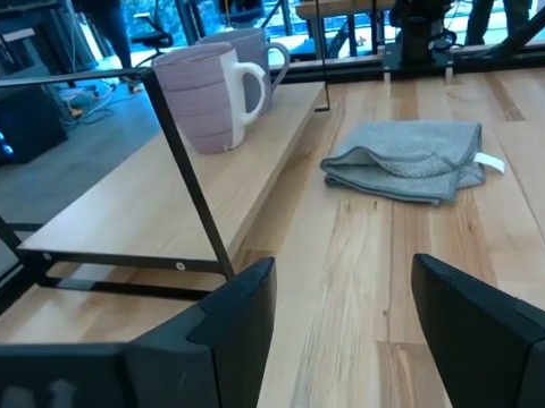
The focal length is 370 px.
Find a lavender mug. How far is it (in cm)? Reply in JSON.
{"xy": [202, 71], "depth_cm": 35.5}
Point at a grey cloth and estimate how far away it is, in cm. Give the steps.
Pixel: (401, 160)
Edge pixels: (327, 158), (476, 163)
Apparent size = √((476 - 327)² + (163 - 158)²) = 149 px
Real size ≈ 15.9 cm
Depth = focal length × real size / apparent size = 370 × 15.9 / 149 = 39.5 cm
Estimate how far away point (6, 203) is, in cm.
235.1
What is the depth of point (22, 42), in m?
3.02
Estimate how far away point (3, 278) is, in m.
0.33
